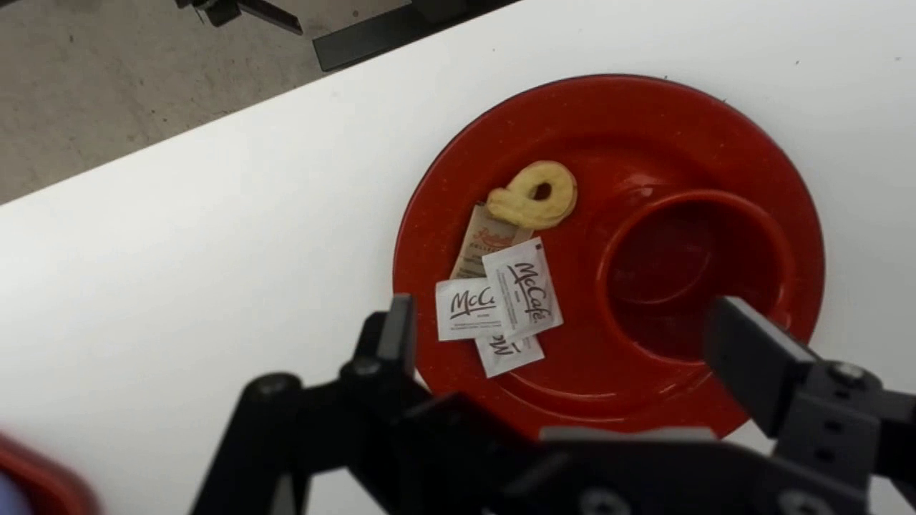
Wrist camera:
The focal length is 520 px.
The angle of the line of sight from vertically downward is 17 deg.
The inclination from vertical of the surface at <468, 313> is 81 deg.
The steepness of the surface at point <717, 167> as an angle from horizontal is 22 deg.
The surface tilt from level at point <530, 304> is 15 deg.
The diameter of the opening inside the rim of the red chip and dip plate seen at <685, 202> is 0.084 metres.
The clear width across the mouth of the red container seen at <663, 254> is 0.083 metres.
